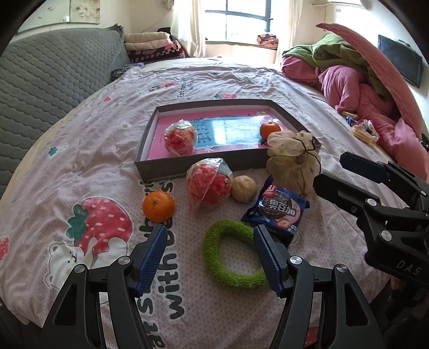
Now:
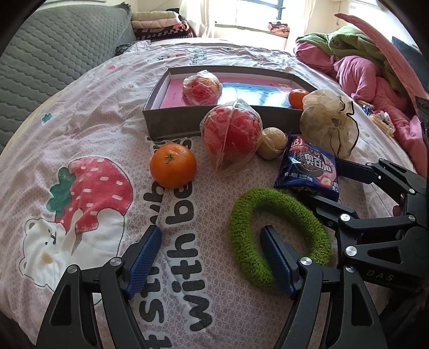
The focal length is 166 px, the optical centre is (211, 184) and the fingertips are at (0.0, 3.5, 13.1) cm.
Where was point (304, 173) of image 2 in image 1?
[264, 215]
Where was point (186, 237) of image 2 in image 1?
[170, 255]
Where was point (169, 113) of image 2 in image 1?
[155, 164]
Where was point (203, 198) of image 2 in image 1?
[180, 229]
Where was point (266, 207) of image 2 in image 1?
[231, 234]
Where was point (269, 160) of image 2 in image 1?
[239, 202]
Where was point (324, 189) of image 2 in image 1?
[278, 230]
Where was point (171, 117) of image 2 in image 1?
[157, 167]
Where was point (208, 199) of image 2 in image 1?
[183, 230]
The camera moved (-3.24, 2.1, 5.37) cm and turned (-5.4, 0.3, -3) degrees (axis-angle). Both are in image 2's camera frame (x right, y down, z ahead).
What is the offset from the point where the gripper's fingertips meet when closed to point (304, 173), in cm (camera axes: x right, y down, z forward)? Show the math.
In image 1: (264, 215)
Lens distortion: too large to triangulate
Estimated depth ≈ 11.8 cm
Right of the camera ≈ 7.4 cm
Down from the camera ≈ -0.9 cm
Offset = (right, down, depth) - fingertips = (7.4, -0.9, 11.8) - (0.0, 3.5, 13.1) = (7.4, -4.4, -1.3) cm
Would the fingertips close on that exact spot? no
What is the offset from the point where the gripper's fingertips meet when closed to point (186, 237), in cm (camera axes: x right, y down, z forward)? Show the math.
In image 1: (170, 255)
Lens distortion: too large to triangulate
Estimated depth ≈ 11.3 cm
Right of the camera ≈ -1.8 cm
Down from the camera ≈ 3.8 cm
Offset = (right, down, depth) - fingertips = (-1.8, 3.8, 11.3) - (0.0, 3.5, 13.1) = (-1.8, 0.3, -1.8) cm
Would the fingertips close on that exact spot? yes
